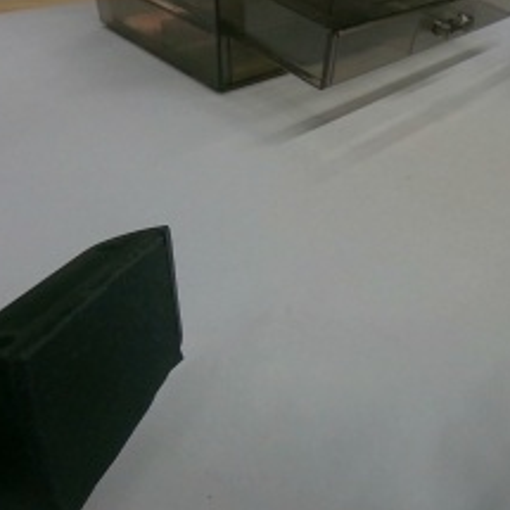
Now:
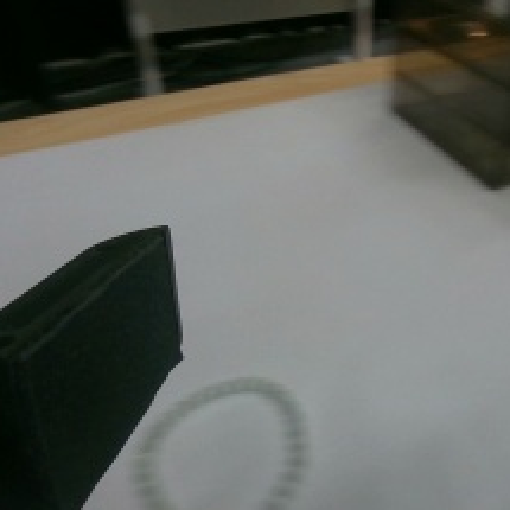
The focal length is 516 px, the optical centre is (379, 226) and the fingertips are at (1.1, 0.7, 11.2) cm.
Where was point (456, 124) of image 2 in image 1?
[172, 27]
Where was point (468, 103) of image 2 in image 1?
out of view
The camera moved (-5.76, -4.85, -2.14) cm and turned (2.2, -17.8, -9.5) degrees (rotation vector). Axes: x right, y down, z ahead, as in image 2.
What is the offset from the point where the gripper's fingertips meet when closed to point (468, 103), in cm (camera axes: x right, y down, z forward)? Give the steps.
Same point in image 1: out of view, so can't triangulate
Estimated depth ≈ 33.6 cm
Right of the camera = (x − centre x) × depth / focal length = (468 − 379) × 33.6 / 516 = 5.8 cm
Down from the camera = (y − centre y) × depth / focal length = (103 − 226) × 33.6 / 516 = -8.0 cm
Offset = (right, down, depth) − fingertips = (5.8, -8.0, 33.6) − (1.1, 0.7, 11.2) = (4.7, -8.7, 22.4) cm
Would the fingertips close on that exact spot? no
